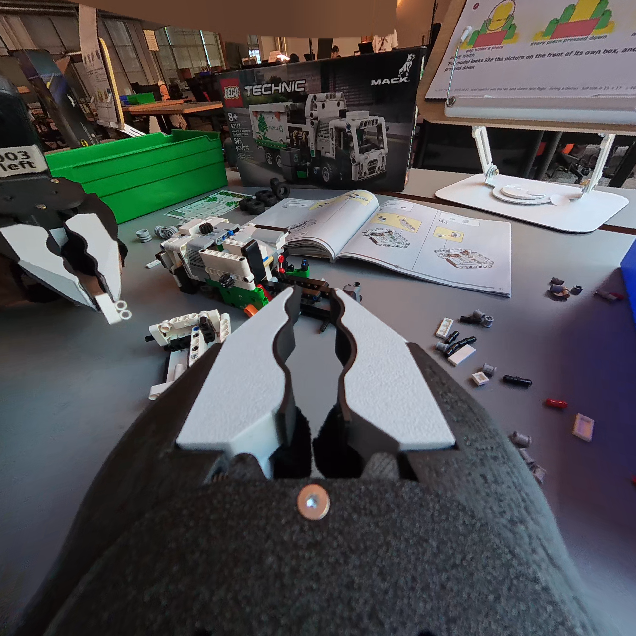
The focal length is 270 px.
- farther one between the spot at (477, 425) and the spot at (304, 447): The spot at (304, 447).
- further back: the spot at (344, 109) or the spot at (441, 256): The spot at (344, 109).
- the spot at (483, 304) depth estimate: 25.7 cm.
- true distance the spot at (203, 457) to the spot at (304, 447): 12.5 cm.
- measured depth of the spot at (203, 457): 6.0 cm.
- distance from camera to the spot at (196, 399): 7.4 cm.
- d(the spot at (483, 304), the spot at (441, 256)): 8.8 cm.
